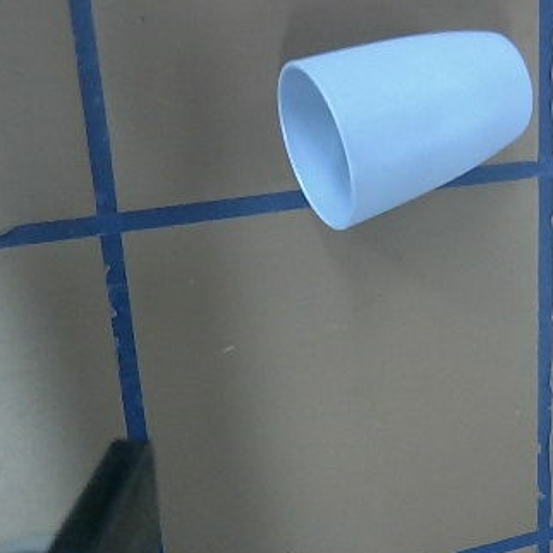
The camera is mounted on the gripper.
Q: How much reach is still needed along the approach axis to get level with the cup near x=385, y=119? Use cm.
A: Estimated 19.9 cm.
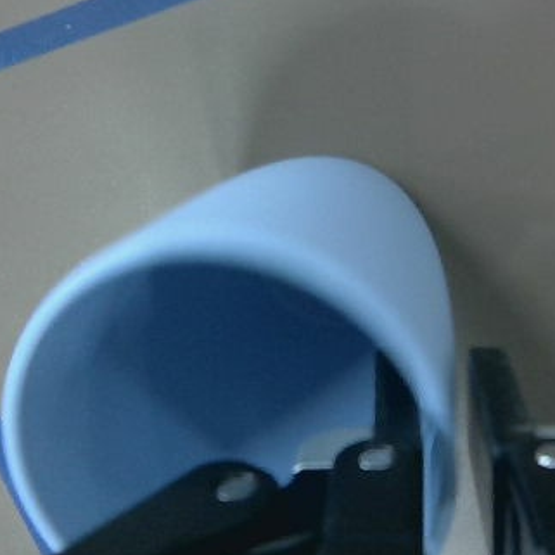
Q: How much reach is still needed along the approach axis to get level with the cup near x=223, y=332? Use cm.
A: Estimated 5.6 cm.
